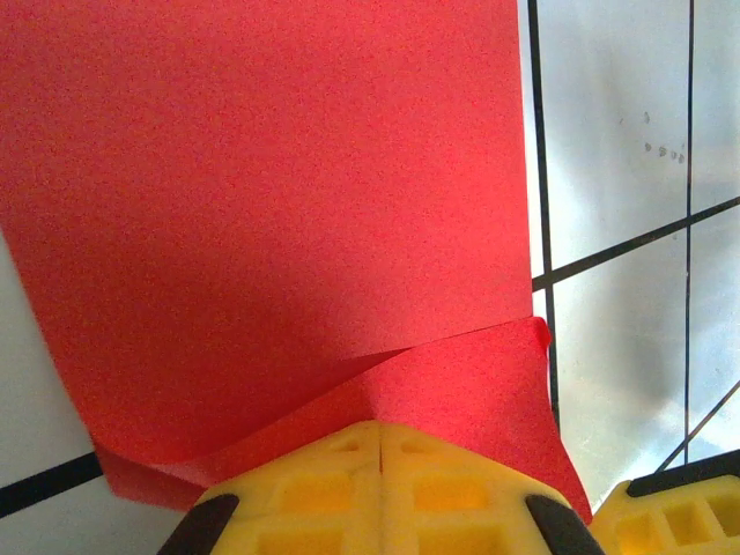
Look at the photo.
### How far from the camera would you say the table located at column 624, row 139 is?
14.7 cm.

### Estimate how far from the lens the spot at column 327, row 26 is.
8.0 cm.

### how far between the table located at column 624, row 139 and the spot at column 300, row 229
12.2 cm.

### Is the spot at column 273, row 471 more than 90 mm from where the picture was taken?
No.

